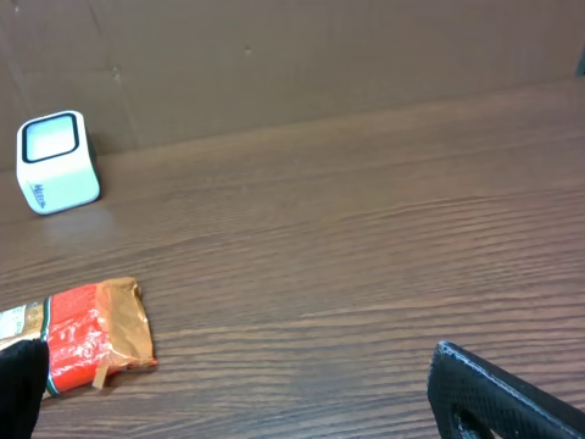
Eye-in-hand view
Planning a pinch grasp: is the white barcode scanner near (56,170) narrower than the 0.2m finger gap? Reply YES or NO.
YES
Camera distance of the white barcode scanner near (56,170)?
0.484m
